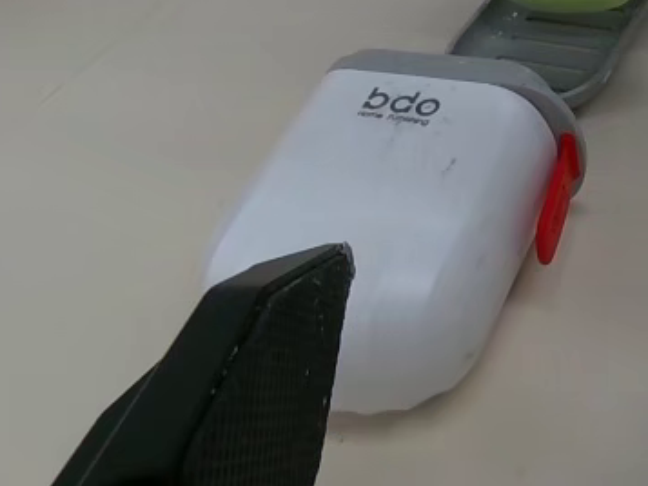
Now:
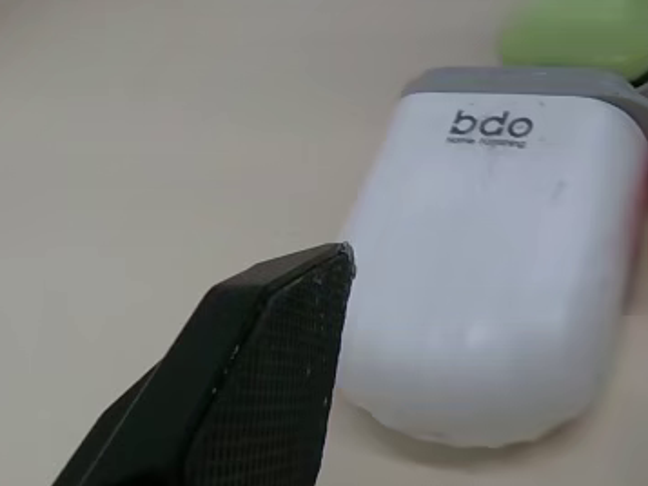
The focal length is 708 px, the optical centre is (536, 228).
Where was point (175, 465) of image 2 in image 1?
on the gripper
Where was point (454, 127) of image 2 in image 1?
[367, 103]
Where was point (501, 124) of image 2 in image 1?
[411, 103]
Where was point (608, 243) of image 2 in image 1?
[493, 224]
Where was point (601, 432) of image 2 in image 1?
[466, 411]
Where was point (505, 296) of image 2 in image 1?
[379, 262]
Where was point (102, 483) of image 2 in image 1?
on the gripper
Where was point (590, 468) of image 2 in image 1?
[448, 444]
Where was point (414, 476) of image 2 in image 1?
hidden
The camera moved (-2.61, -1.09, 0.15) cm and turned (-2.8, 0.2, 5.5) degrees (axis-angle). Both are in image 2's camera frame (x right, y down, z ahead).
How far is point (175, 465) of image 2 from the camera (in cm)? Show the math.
Same point in image 1: it moves with the camera, so can't triangulate
Depth by eye ~ 5.7 cm
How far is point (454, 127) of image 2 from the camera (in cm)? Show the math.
Same point in image 1: (367, 103)
Lens distortion: small
With the camera's turn undone = (367, 103) rotated by (2.8, -0.2, -5.5) degrees = (350, 84)
Disparity in x = 350 - 454 = -104 px
Pixels from centre = 350 - 536 = -186 px
Depth = (focal length * move right - pixels from centre * move ahead) / disparity = (708 * (-2.61) - (-186) * 0.15) / (-104) = (-1847.88 - (-27.9)) / (-104) = -1819.98 / (-104) = 17.5 cm
